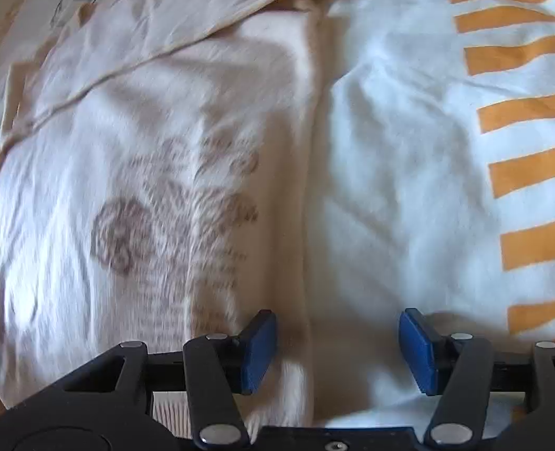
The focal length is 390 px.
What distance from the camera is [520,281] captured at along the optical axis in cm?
12.6

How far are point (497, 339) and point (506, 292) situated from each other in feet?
0.061

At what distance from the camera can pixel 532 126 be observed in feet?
0.454

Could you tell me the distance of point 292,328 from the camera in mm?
157

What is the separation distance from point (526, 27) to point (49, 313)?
0.327 m

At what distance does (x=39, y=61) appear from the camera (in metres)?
0.382

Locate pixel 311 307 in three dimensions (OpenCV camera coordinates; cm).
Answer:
(1.4, 3.4, 16.1)

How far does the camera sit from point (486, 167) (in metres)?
0.148

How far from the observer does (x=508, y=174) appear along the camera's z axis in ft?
0.464

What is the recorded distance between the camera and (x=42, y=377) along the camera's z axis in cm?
21.1

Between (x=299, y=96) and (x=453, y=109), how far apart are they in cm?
7.8

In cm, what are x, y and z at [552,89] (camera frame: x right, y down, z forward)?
(12.1, -6.3, 13.7)

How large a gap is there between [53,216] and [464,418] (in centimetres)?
27.6

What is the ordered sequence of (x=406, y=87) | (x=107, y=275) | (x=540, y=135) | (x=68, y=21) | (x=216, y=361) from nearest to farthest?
(x=216, y=361), (x=540, y=135), (x=406, y=87), (x=107, y=275), (x=68, y=21)

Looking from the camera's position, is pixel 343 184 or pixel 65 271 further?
pixel 65 271

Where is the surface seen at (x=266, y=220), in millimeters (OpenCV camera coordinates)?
(-5, -2, 175)

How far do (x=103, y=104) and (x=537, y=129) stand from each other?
0.918ft

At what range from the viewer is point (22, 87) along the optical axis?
36.3 cm

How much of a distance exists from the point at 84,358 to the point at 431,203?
0.198m

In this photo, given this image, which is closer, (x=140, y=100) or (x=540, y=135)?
(x=540, y=135)

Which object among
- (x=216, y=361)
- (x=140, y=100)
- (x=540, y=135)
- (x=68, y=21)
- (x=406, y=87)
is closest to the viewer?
(x=216, y=361)

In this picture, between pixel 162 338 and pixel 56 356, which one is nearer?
pixel 162 338

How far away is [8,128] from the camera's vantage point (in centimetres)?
34.8
